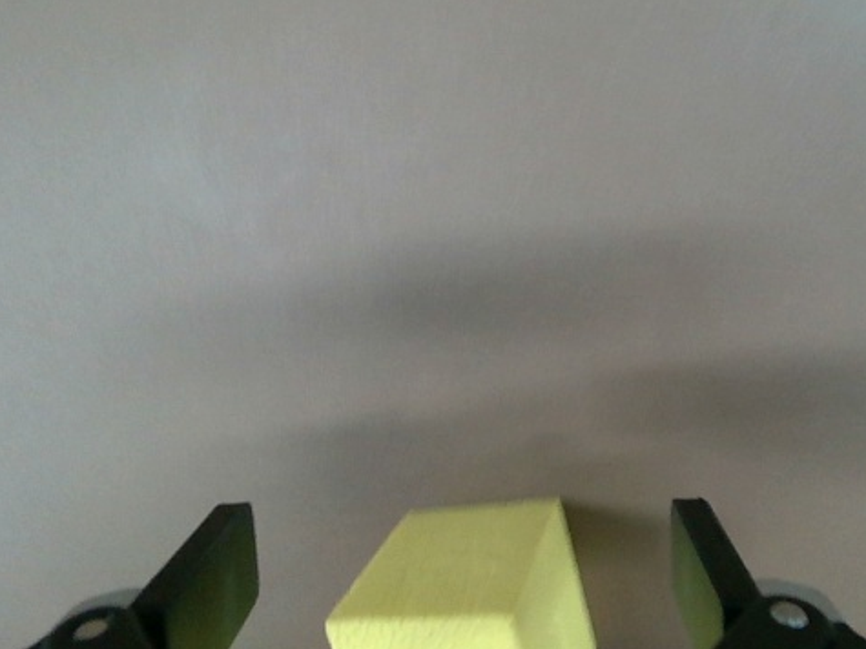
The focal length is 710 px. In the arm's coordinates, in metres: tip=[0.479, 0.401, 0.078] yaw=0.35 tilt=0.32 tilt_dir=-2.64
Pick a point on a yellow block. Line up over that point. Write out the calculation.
Yellow block: at (471, 598)
Where the gripper would land: (550, 394)
Gap right in the picture ≈ -0.005 m
Gap up in the picture ≈ -0.035 m
Picture right, in the arm's axes = (cos(yaw), sin(yaw)) = (cos(0.35), sin(0.35)) = (0.939, 0.343)
Picture up, in the arm's axes = (-sin(yaw), cos(yaw)) = (-0.343, 0.939)
Move = gap right × picture right + gap up × picture up = -0.005 × (0.939, 0.343) + (-0.035) × (-0.343, 0.939) = (0.007, -0.035) m
Goal = tip + move = (0.479, 0.401) + (0.007, -0.035) = (0.486, 0.366) m
Distance to move = √(0.007² + (-0.035)²) = 0.036 m
Lined up before the move (within 0.02 m)? 0.036 ≥ 0.02, so no
